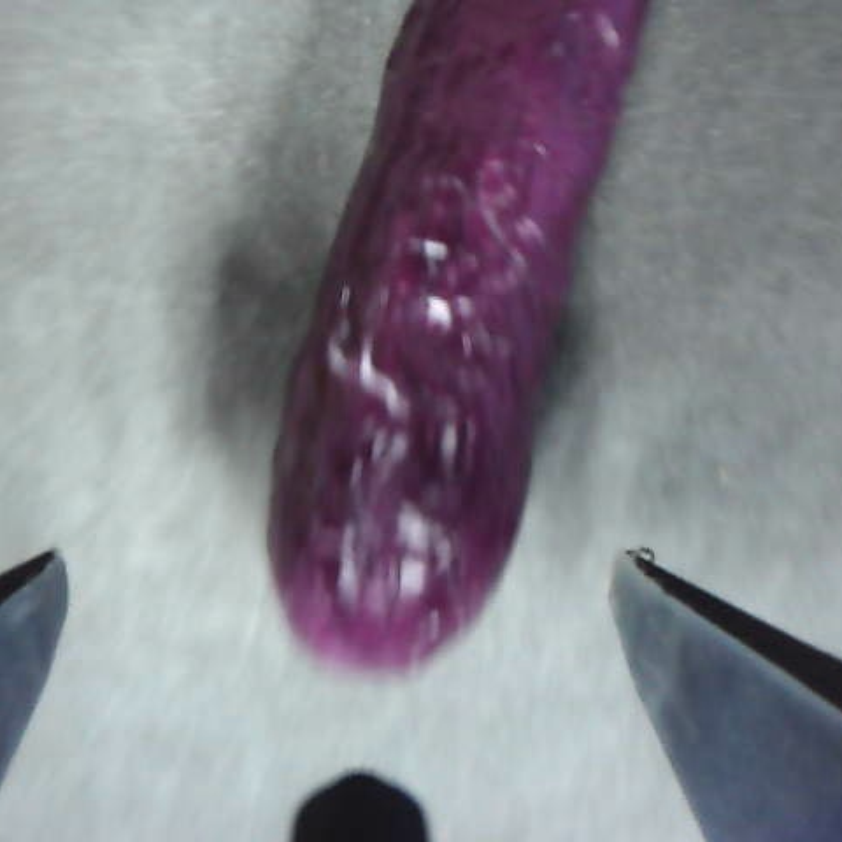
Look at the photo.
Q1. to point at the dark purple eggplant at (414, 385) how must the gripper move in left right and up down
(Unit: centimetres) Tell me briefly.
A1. Jog 1.0 cm right and 3.4 cm up.

